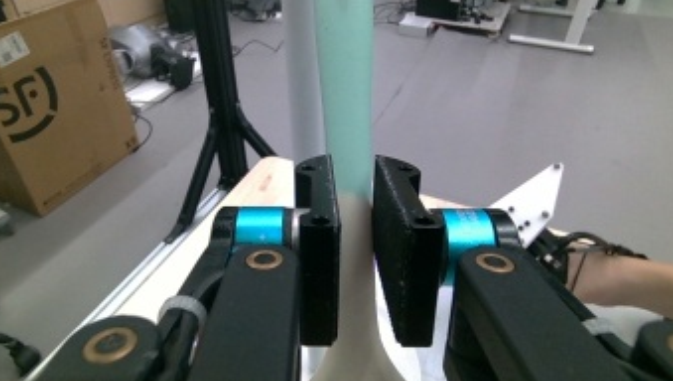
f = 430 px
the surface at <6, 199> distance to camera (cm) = 152.7
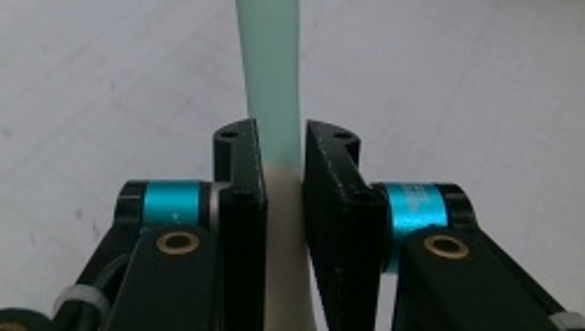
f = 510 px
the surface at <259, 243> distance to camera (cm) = 8.1
